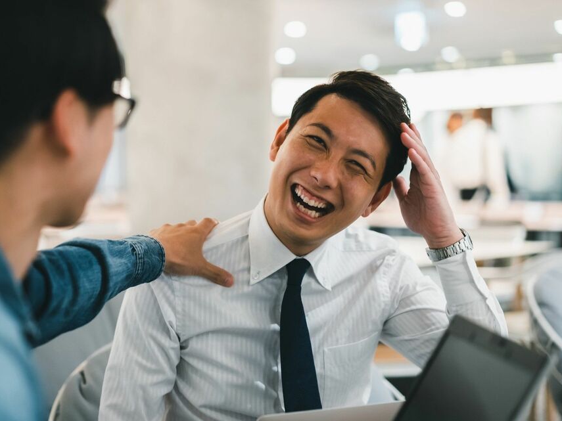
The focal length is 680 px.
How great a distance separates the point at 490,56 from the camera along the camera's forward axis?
10432 mm

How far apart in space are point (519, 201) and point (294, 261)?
9416 mm

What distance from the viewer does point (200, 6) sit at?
11.8 feet

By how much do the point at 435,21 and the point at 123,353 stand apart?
25.0 ft

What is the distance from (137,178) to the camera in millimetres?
3801

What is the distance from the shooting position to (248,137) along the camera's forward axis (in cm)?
366

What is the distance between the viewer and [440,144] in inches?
462

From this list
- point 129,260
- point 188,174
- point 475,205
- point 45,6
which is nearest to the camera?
point 45,6

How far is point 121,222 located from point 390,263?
23.5 ft

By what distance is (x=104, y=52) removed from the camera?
66 centimetres

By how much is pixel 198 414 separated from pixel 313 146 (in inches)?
23.6

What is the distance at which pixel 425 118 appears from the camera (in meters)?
12.0

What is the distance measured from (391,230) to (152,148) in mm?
6532

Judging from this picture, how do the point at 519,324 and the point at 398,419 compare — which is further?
the point at 519,324

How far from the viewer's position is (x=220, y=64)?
3.62 meters

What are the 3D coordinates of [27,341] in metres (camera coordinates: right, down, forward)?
(-0.26, 0.14, 0.69)

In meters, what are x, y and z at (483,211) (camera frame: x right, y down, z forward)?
(2.57, 0.02, 8.72)

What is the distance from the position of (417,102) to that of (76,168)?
35.0 feet

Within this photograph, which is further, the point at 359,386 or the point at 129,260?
the point at 359,386

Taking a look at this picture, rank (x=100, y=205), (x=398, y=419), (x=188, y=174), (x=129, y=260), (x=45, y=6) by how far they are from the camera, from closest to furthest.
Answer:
(x=45, y=6) < (x=398, y=419) < (x=129, y=260) < (x=188, y=174) < (x=100, y=205)

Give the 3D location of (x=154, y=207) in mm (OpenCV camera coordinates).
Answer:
(-699, -18, 3746)

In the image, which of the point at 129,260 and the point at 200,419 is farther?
the point at 200,419

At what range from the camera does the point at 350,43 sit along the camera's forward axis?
9.40 meters
